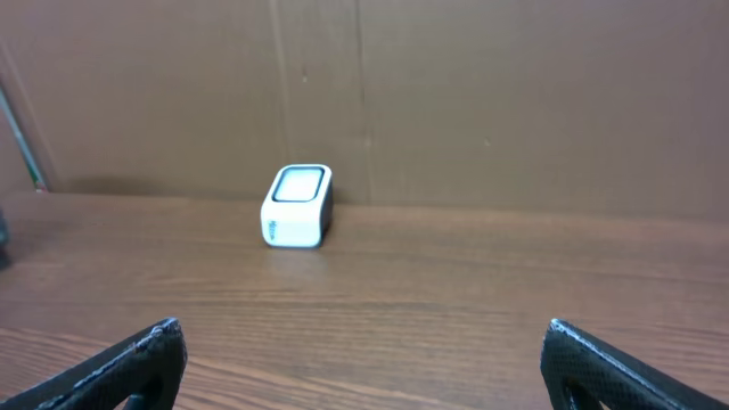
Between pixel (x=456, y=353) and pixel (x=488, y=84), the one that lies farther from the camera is pixel (x=488, y=84).
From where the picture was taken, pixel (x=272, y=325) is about 397 mm away.
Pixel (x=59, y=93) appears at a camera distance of 783 mm.
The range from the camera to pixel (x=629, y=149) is 527 mm.
